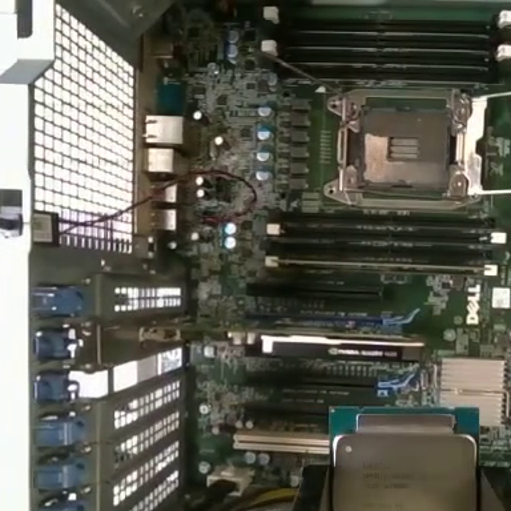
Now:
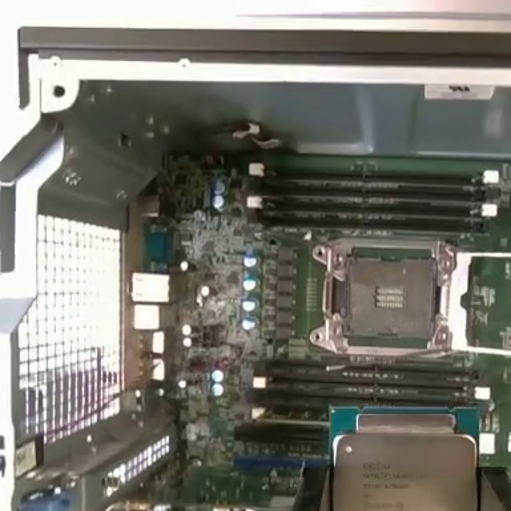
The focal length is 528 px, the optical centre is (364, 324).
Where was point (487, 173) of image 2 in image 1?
[503, 14]
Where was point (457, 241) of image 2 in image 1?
[471, 91]
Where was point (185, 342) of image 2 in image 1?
[198, 193]
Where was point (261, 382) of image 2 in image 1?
[275, 229]
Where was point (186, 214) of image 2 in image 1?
[199, 68]
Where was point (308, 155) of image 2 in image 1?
[321, 6]
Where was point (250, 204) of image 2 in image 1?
[265, 47]
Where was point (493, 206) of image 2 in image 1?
[508, 47]
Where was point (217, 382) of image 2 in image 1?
[230, 235]
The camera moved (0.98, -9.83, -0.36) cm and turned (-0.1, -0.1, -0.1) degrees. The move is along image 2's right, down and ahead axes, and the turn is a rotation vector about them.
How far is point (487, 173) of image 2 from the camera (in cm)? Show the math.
Same point in image 1: (503, 14)
Lens distortion: small
With the camera's turn undone = (503, 14) rotated by (0.1, 0.1, 0.1) degrees = (505, 13)
Shift in y = 13 − 173 = -160 px
Pixels from centre = 13 − 324 = -311 px
Depth = (focal length × move down − pixels from centre × move ahead) / shift = (528 × (-9.83) − (-311) × (-0.36)) / (-160) = (-5190.24 − 111.96) / (-160) = -5302.2 / (-160) = 33.1 cm
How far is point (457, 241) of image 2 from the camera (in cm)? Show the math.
Same point in image 1: (471, 91)
Lens distortion: small
With the camera's turn undone = (471, 91) rotated by (0.1, 0.1, 0.1) degrees = (472, 90)
Shift in y = 90 − 241 = -151 px
Pixels from centre = 90 − 324 = -234 px
Depth = (focal length × move down − pixels from centre × move ahead) / shift = (528 × (-9.83) − (-234) × (-0.36)) / (-151) = (-5190.24 − 84.24) / (-151) = -5274.48 / (-151) = 34.9 cm
